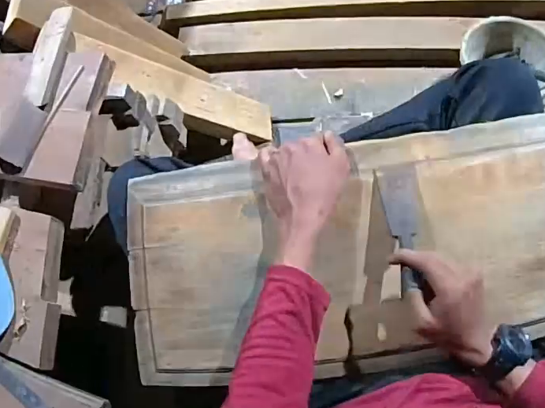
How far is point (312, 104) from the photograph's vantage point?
149.0 centimetres

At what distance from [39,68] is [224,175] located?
1.297 feet

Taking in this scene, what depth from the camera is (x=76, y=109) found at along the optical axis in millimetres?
694

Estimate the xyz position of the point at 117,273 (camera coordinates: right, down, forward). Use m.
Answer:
(-0.282, 0.130, 0.837)

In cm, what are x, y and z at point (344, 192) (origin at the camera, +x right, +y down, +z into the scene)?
(8.3, -1.3, 55.1)

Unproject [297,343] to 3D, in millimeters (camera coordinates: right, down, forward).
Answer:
(23, 143, 481)

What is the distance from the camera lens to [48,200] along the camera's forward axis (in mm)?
759

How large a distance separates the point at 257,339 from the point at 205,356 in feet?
0.40

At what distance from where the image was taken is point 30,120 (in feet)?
2.28

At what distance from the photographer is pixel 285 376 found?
1.485 feet

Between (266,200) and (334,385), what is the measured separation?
231mm

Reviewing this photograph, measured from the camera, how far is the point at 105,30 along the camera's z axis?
1.14 m

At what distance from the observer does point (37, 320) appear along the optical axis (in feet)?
1.95

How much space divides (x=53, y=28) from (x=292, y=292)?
606mm

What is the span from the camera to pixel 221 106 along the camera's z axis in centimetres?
127.8

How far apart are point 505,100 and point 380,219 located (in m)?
0.24

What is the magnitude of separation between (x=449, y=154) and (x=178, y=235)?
0.35m

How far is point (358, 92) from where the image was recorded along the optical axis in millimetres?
1467
